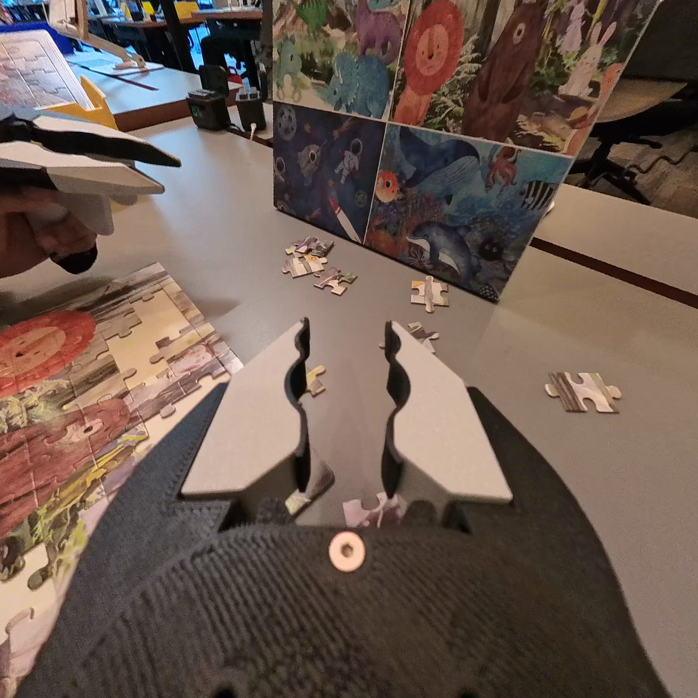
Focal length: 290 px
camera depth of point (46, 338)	253 millimeters
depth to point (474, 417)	81 millimeters
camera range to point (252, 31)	2060 millimeters
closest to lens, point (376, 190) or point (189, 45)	Point (376, 190)
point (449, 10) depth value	203 millimeters
